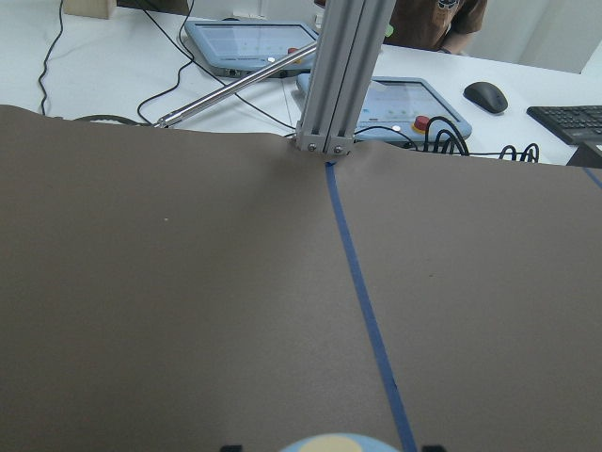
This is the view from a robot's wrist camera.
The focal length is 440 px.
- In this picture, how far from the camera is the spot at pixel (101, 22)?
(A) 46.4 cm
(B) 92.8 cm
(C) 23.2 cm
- B
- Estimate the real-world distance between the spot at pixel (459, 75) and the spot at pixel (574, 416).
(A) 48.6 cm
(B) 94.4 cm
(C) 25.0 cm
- B
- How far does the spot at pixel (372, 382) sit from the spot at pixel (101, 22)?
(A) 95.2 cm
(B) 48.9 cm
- A
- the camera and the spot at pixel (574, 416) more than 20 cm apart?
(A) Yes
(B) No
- A
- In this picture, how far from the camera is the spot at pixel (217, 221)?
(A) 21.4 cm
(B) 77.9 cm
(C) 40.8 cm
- C
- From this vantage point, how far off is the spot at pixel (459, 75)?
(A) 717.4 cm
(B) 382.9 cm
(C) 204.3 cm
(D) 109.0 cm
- D
